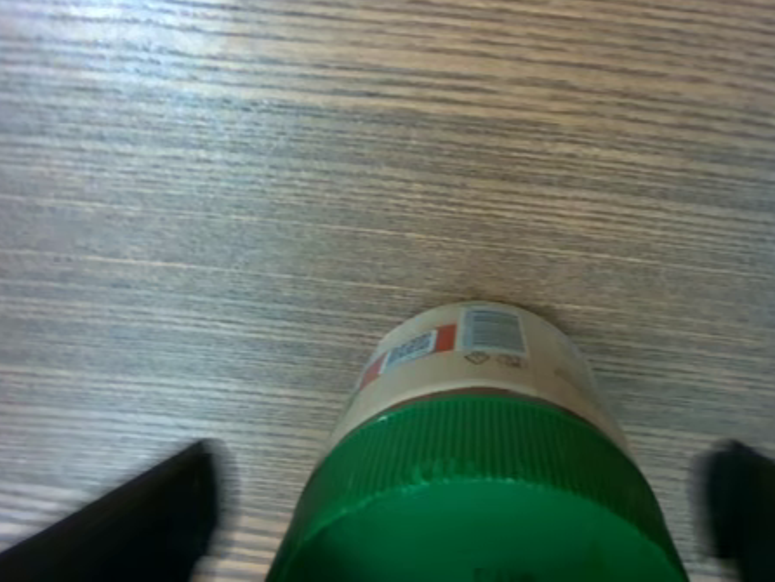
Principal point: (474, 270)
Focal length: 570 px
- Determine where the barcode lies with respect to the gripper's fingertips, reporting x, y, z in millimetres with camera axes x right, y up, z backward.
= 5, 20, -34
